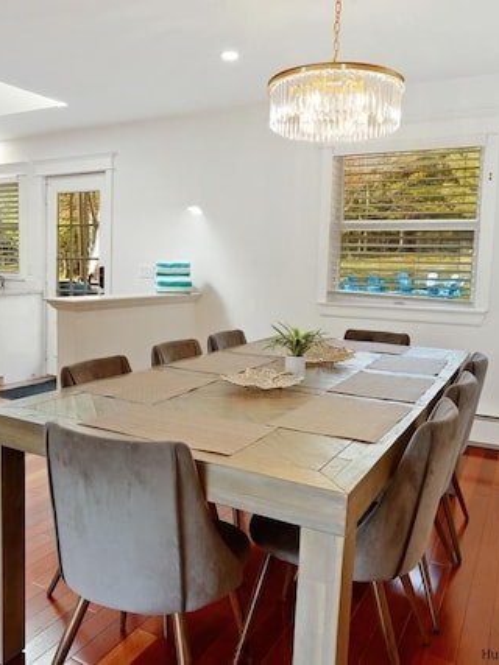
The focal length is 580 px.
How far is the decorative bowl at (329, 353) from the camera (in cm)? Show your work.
Endpoints: (306, 354), (353, 352)
True size ≈ 23.6 cm
Size in the image = √((353 − 306)² + (354 − 352)²) = 47 px
Distance from the camera = focal length × true size ÷ size in the image = 580 × 23.6 ÷ 47 = 291.2 cm
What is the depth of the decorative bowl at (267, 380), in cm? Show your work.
Endpoints: (222, 378), (303, 377)
True size ≈ 31.5 cm
Size in the image = √((303 − 222)² + (378 − 377)²) = 81 px
Distance from the camera = focal length × true size ÷ size in the image = 580 × 31.5 ÷ 81 = 225.6 cm
